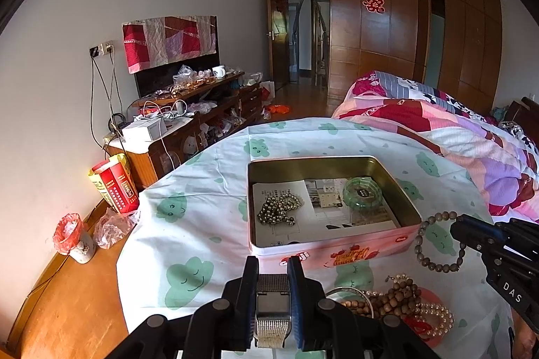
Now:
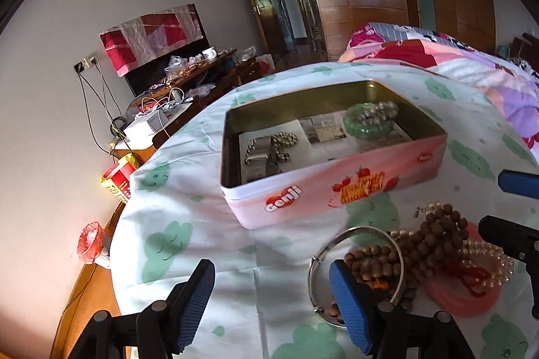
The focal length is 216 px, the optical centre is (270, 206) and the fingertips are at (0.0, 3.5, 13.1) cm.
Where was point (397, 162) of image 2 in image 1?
[380, 242]
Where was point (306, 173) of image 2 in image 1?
[314, 245]
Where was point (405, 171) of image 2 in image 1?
[384, 247]
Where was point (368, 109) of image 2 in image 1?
[364, 182]
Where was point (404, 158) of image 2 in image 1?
[385, 239]
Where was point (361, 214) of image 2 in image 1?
[346, 274]
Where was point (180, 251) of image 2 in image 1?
[203, 285]
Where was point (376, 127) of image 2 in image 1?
[369, 203]
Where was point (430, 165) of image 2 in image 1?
[404, 244]
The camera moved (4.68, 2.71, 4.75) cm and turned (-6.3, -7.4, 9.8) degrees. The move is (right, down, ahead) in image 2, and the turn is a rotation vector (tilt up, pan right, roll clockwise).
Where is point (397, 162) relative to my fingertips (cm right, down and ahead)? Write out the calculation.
In image 1: (380, 242)
Lens distortion: too large to triangulate
Estimated depth ≈ 14.5 cm
Right of the camera ≈ 9.8 cm
Down from the camera ≈ -3.4 cm
Offset = (right, down, depth) − fingertips = (9.8, -3.4, 14.5) − (0.0, 3.5, 13.1) = (9.8, -6.9, 1.4) cm
Between the fingers? no
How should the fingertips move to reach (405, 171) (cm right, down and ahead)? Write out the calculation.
In image 1: (384, 247)
Lens distortion: too large to triangulate
Estimated depth ≈ 15.2 cm
Right of the camera ≈ 11.1 cm
Down from the camera ≈ -2.9 cm
Offset = (right, down, depth) − fingertips = (11.1, -2.9, 15.2) − (0.0, 3.5, 13.1) = (11.1, -6.4, 2.1) cm
Between the fingers? no
